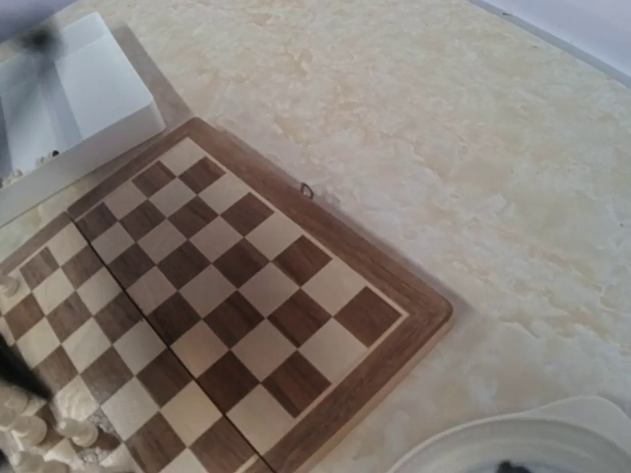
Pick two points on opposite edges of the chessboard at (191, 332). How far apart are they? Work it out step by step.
Real span ≈ 20.3 cm
Opposite edges: (107, 419), (316, 204)
Span in pixels = √((316 − 107)² + (419 − 204)²) = 300 px
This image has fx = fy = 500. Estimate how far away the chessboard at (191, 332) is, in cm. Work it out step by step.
Distance from the camera = focal length × real span ÷ span in pixels = 500 × 20.3 ÷ 300 = 33.8 cm
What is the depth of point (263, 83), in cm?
49.8
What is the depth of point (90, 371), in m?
0.312
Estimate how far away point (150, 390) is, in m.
0.297
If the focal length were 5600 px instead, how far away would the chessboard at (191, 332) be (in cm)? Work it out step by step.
Distance from the camera = focal length × real span ÷ span in pixels = 5600 × 20.3 ÷ 300 = 378.9 cm
